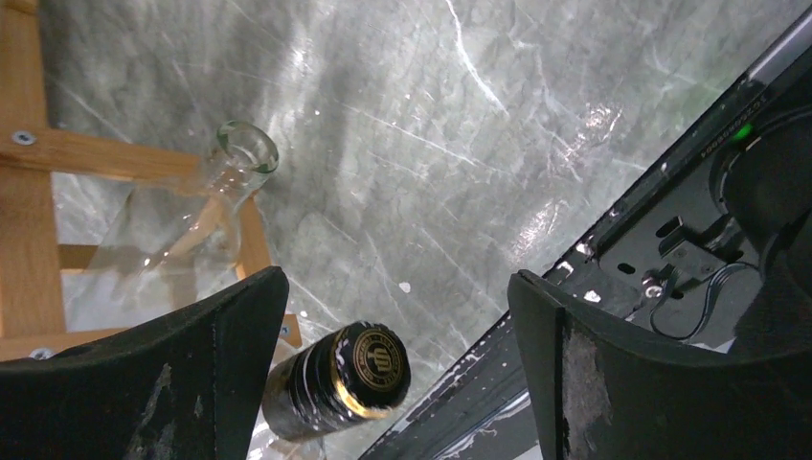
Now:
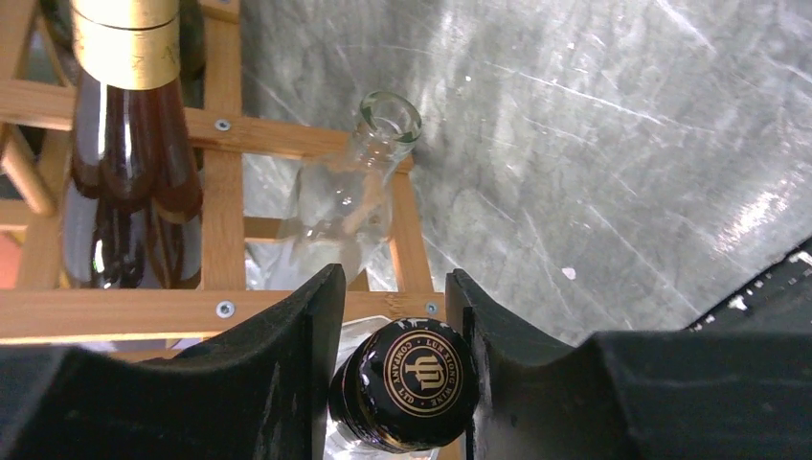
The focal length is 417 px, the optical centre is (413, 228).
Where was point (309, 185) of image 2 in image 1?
[147, 209]
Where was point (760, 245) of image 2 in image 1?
[540, 258]
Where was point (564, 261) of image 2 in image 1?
[400, 276]
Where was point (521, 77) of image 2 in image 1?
[365, 116]
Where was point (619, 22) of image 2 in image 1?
[444, 84]
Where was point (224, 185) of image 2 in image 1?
[28, 209]
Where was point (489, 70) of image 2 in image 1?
[337, 107]
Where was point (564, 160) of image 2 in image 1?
[401, 190]
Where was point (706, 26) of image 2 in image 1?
[503, 97]
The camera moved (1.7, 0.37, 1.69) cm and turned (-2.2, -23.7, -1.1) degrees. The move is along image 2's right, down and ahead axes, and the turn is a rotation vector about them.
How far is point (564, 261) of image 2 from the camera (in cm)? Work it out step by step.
In image 1: (400, 276)
Lens distortion: small
Corrected for the turn = (400, 276) rotated by (2.2, 23.7, 1.1) degrees = (580, 264)
Parallax in x = 580 − 564 = 16 px
Pixels from centre = 580 − 413 = 167 px
Depth = (focal length × move right − pixels from centre × move ahead) / parallax = (417 × 1.7 − 167 × 1.69) / 16 = (708.9 − 282.23) / 16 = 426.67 / 16 = 26.7 cm
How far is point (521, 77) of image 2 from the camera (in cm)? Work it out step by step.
In image 1: (365, 116)
Lens distortion: small
Corrected for the turn = (365, 116) rotated by (2.2, 23.7, 1.1) degrees = (545, 94)
Parallax in x = 545 − 521 = 24 px
Pixels from centre = 545 − 413 = 132 px
Depth = (focal length × move right − pixels from centre × move ahead) / parallax = (417 × 1.7 − 132 × 1.69) / 24 = (708.9 − 223.08) / 24 = 485.82 / 24 = 20.2 cm
